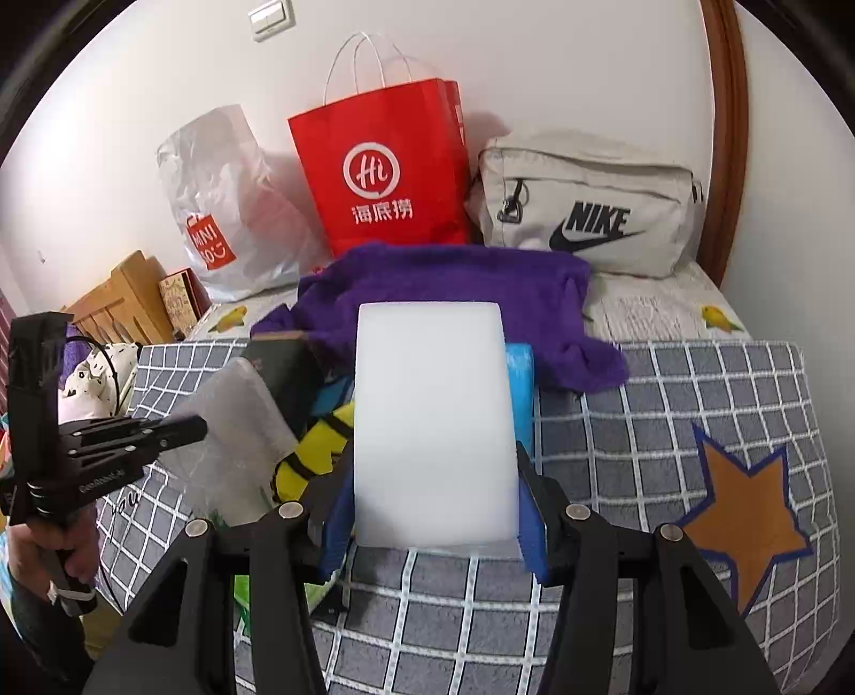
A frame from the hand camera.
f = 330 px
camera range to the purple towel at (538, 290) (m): 0.38
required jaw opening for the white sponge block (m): 0.05
